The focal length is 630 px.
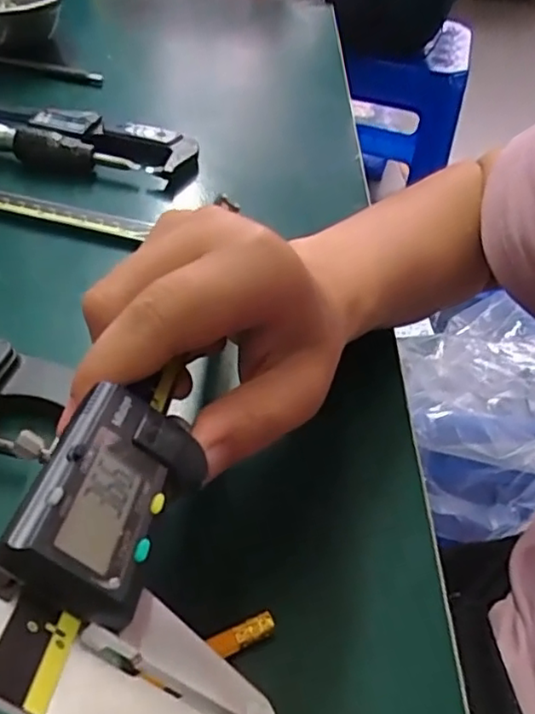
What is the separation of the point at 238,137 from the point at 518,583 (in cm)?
64.6

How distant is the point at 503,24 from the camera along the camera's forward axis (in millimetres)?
2374

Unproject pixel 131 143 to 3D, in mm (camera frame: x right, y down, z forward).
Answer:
(-89, -139, 406)

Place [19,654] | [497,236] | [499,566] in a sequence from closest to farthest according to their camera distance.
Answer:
[19,654] → [497,236] → [499,566]

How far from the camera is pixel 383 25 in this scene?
1082 millimetres

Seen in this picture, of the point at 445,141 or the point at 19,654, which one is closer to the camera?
the point at 19,654

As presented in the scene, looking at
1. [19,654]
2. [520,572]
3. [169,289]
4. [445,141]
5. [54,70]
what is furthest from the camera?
[445,141]

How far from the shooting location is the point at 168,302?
0.559 feet

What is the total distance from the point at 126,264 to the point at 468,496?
1.818 feet

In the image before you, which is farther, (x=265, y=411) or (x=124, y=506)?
(x=265, y=411)

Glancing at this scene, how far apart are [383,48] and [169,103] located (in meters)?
0.584

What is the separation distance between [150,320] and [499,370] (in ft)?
1.854

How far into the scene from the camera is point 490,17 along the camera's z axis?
2369 millimetres

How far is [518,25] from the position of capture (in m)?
2.367

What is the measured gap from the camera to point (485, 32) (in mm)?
2364

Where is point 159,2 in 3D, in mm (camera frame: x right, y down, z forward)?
(-106, -345, 610)

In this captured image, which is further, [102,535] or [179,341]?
[179,341]

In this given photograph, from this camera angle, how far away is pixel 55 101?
0.466m

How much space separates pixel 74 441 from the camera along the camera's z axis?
13.8 centimetres

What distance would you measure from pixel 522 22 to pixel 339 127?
186.7 centimetres

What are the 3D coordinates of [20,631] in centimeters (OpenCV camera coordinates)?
(-4.4, 4.9, 10.9)

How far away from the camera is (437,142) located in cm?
135.0

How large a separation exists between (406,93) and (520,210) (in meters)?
1.067
